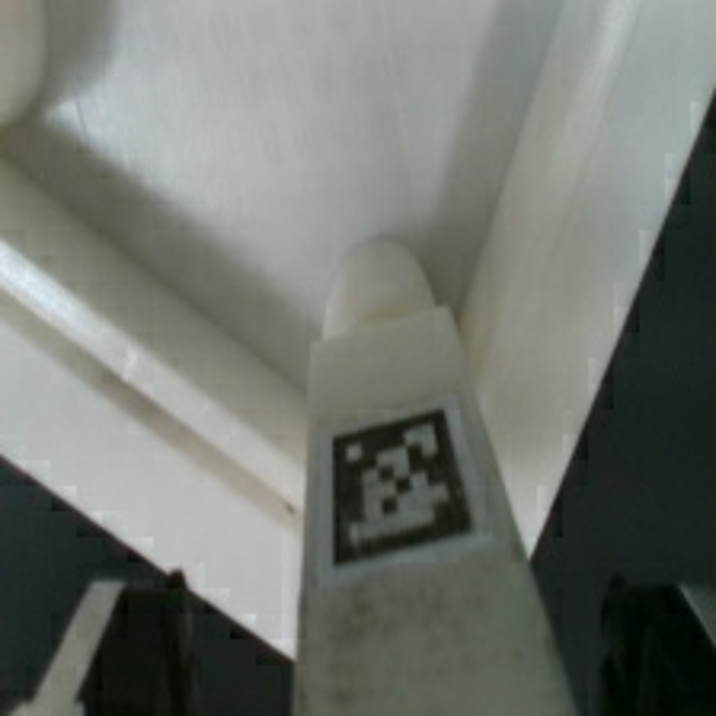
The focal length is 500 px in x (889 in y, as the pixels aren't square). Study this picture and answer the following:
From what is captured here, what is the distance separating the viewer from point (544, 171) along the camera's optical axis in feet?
0.37

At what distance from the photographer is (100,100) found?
5.28 inches

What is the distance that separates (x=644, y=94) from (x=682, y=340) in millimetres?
63

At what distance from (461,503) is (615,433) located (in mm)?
102

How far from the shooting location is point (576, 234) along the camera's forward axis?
11.4cm

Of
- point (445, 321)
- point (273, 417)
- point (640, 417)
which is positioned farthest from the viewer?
point (640, 417)

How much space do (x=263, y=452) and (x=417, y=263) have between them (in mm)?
51

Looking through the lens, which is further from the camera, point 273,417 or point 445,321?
point 273,417

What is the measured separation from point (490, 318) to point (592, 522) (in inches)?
2.65

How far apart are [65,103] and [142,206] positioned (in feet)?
0.08

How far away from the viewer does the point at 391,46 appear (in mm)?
132

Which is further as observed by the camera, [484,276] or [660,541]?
[660,541]

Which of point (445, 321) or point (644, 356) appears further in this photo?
point (644, 356)

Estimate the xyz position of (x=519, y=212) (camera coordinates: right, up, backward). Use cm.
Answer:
(3.8, 1.9, -12.3)

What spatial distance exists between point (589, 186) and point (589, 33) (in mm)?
18

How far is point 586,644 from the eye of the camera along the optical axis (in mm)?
172

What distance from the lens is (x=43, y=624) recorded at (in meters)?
0.17

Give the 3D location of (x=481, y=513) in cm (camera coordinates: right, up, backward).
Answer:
(1.7, -1.3, -7.4)

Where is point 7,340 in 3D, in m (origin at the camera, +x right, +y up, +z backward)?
(-0.084, 0.002, -0.120)

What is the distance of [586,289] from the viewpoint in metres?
0.12

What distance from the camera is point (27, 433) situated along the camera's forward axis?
126 millimetres

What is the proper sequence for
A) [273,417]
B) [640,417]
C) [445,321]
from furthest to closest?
[640,417] → [273,417] → [445,321]

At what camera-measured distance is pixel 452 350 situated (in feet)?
0.33
